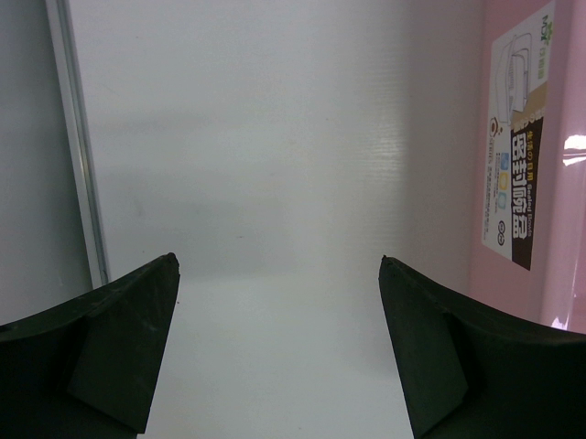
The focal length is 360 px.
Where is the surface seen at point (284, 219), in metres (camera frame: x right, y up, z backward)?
(-0.011, 0.000, -0.318)

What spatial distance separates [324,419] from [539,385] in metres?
0.345

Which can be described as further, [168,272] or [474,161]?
[474,161]

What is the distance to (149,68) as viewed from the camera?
11.78 inches

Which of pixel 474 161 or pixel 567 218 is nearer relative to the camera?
pixel 567 218

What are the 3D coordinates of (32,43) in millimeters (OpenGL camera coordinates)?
(-233, 156, -314)

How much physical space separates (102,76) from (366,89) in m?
0.224

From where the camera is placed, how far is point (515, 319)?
84 millimetres

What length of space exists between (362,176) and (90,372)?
0.853ft

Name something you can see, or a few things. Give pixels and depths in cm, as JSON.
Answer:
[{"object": "bin", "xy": [526, 165], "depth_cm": 21.6}]

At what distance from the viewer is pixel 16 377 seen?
0.059m

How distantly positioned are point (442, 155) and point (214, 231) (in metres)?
0.209

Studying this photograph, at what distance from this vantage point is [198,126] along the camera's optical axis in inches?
12.07

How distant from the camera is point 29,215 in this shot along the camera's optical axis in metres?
0.331

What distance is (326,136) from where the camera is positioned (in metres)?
0.303

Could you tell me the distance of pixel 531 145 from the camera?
0.210m

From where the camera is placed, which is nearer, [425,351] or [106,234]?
[425,351]

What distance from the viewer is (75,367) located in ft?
0.249
